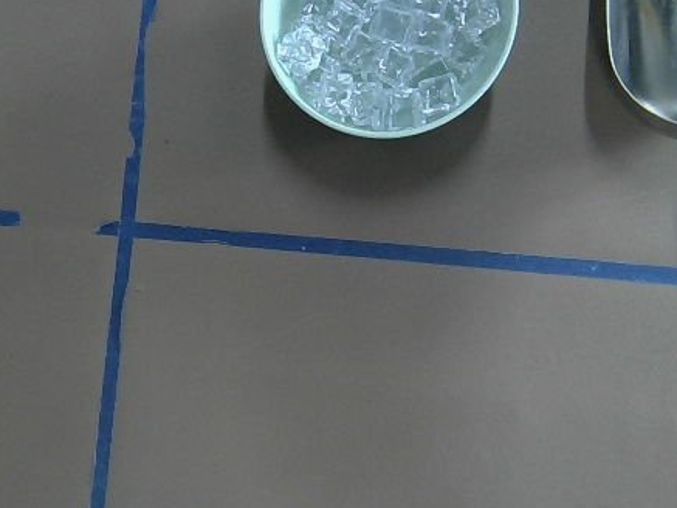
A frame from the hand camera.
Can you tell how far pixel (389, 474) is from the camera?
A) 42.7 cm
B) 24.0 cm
A) 42.7 cm
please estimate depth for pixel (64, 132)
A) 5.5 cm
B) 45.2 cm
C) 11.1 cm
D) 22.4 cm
B) 45.2 cm
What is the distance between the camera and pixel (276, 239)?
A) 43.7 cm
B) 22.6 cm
A) 43.7 cm
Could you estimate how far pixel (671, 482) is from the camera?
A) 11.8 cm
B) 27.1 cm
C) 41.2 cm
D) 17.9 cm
C) 41.2 cm
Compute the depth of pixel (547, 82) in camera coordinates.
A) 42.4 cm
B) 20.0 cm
A) 42.4 cm
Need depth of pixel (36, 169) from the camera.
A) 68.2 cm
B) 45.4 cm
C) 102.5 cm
B) 45.4 cm
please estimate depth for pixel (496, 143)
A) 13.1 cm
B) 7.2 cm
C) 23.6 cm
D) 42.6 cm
D) 42.6 cm
